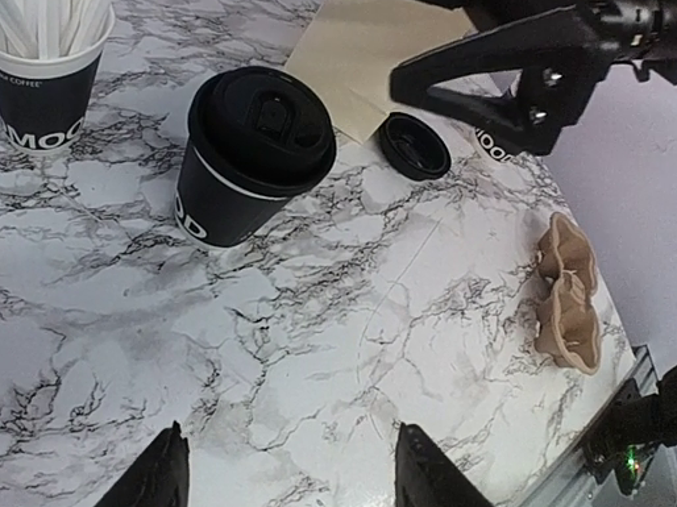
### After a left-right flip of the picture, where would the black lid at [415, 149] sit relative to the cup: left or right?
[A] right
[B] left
[B] left

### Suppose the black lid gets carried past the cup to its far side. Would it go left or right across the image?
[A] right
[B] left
[B] left

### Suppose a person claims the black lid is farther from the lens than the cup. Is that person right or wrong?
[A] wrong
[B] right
[B] right

